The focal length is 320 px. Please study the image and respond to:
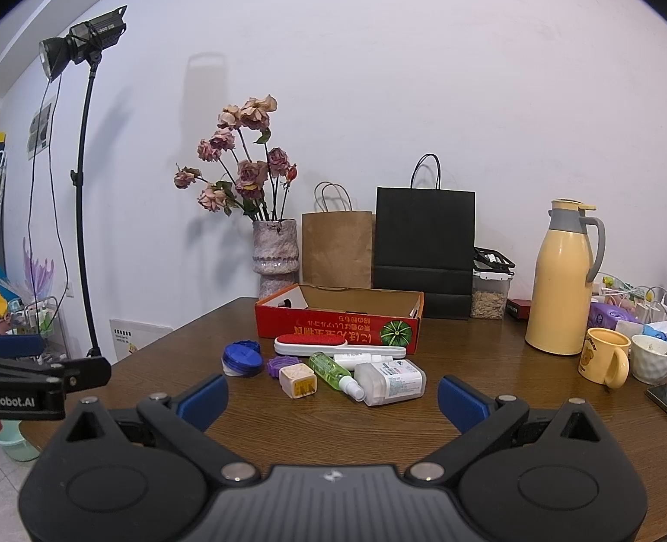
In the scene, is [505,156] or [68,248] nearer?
[505,156]

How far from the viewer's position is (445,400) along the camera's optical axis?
12.1cm

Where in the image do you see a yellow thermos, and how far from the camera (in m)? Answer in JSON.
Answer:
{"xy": [560, 278], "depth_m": 0.519}

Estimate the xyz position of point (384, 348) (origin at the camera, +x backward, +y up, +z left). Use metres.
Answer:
(-0.555, -0.136, -0.090)

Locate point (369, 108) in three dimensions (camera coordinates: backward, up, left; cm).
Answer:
(-86.6, 48.6, -10.5)

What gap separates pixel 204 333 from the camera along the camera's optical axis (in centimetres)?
67.9

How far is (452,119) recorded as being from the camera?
0.817 meters

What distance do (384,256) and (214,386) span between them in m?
0.727

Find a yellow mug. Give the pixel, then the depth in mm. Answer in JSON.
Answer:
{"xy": [603, 361], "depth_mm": 387}

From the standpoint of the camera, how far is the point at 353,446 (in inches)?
12.53

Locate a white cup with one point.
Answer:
[652, 363]

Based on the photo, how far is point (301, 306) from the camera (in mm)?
833

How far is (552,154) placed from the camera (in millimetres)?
757

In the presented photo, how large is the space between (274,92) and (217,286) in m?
0.685

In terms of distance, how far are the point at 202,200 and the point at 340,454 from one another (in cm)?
69.6

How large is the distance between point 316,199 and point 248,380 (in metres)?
0.617

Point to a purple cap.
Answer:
[281, 365]

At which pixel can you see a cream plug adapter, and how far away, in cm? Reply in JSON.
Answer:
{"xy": [298, 380], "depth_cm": 41.6}

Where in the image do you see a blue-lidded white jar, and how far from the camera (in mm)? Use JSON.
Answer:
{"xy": [242, 361], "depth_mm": 470}

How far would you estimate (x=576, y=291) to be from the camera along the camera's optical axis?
0.501 m

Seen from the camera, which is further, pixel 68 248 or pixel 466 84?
pixel 68 248

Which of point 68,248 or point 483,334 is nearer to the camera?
point 483,334

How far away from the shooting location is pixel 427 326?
733 millimetres
